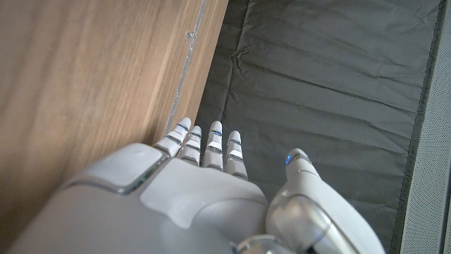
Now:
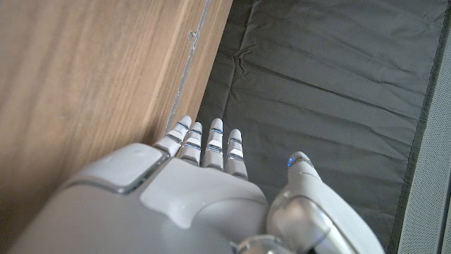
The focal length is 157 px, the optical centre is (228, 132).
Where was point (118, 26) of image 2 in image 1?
[117, 26]
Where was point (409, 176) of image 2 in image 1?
[410, 169]
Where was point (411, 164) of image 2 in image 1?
[411, 157]
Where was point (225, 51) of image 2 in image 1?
[223, 52]
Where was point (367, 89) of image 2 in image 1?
[364, 84]
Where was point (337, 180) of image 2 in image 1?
[338, 176]
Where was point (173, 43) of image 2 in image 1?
[170, 44]
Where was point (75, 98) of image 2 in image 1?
[76, 98]
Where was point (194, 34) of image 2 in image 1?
[191, 35]
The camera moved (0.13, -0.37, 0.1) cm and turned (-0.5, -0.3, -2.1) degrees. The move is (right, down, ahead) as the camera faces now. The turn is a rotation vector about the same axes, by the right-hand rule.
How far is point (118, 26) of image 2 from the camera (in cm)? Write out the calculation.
Match in image 1: (117, 26)
Lens distortion: small, but non-square pixels can throw off triangulation
Estimated depth ≈ 9.6 cm
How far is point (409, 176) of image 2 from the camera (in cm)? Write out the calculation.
Match in image 1: (410, 169)
Lens distortion: small
With the camera's turn undone = (410, 169) rotated by (0.5, 0.3, 2.1) degrees = (410, 174)
Parallax in y = 174 − 176 = -2 px, too small to triangulate
Estimated depth ≈ 60.2 cm
